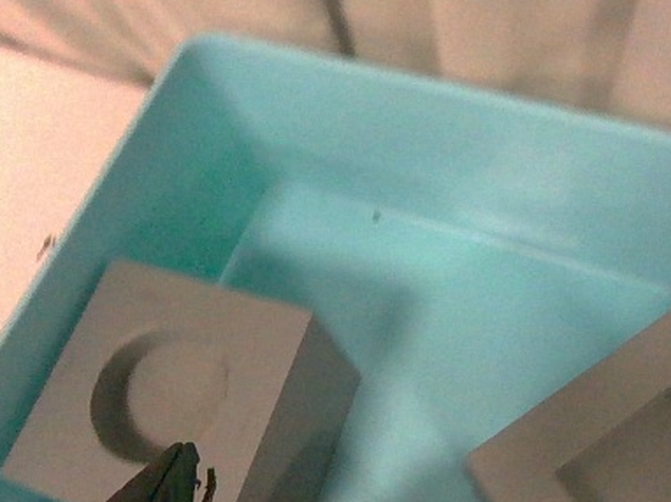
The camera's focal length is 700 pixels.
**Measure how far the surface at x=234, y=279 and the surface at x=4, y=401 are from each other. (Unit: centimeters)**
13.3 centimetres

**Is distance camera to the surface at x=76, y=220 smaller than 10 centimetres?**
No

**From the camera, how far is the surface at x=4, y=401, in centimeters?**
26.0 centimetres

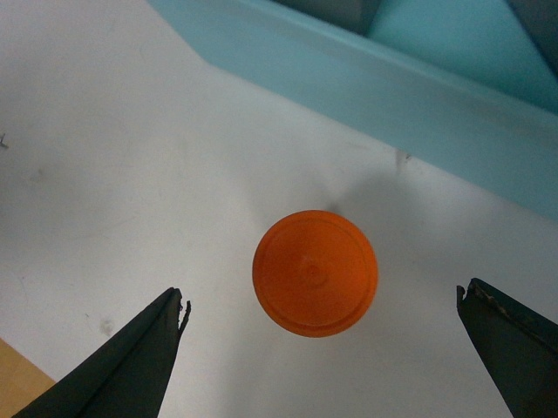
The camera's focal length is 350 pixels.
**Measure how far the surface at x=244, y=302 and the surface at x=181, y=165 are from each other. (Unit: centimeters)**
9.5 centimetres

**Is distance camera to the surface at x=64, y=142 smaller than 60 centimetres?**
Yes

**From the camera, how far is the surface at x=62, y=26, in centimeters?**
25.6 centimetres

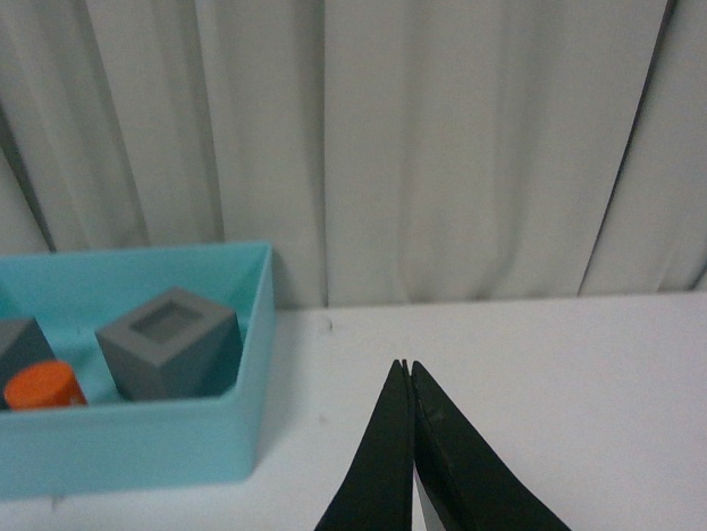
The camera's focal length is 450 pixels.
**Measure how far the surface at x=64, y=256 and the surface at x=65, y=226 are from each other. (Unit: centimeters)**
3.8 centimetres

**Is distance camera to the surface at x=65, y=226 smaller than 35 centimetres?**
No

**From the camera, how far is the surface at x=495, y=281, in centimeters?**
56.7 centimetres

